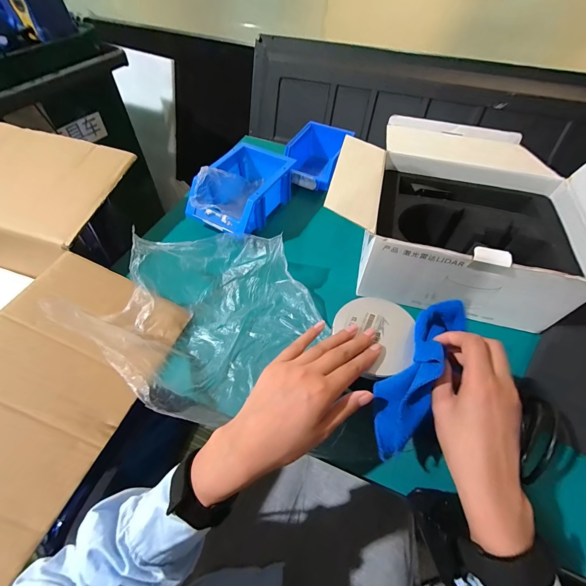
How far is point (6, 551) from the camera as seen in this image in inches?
10.47

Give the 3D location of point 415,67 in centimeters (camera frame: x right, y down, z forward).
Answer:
(32.7, -60.4, 79.0)

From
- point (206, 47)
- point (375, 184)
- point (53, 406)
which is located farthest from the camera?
point (206, 47)

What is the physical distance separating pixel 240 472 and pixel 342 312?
0.193m

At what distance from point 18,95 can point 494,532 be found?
1284mm

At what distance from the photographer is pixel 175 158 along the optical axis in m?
1.464

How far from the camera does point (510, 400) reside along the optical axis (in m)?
0.245

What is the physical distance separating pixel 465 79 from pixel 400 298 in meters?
0.709

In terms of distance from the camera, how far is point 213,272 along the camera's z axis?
1.470 feet

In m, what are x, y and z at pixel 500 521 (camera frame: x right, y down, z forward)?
(0.158, 0.173, 0.224)

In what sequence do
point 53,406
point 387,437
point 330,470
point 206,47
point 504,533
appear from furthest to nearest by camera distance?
point 206,47, point 330,470, point 53,406, point 387,437, point 504,533

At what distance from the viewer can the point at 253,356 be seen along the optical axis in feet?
1.311

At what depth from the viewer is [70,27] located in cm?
87.8

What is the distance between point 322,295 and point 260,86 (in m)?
0.809

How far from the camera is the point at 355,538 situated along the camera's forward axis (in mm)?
464

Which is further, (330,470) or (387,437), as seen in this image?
(330,470)

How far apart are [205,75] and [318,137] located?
98.3cm

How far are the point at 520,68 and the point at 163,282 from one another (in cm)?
97.9

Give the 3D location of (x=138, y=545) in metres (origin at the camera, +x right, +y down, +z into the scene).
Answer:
(-0.128, 0.209, 0.244)

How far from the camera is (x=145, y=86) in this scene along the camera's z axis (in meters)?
1.293

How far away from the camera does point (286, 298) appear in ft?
1.489

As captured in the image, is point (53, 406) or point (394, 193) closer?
point (53, 406)
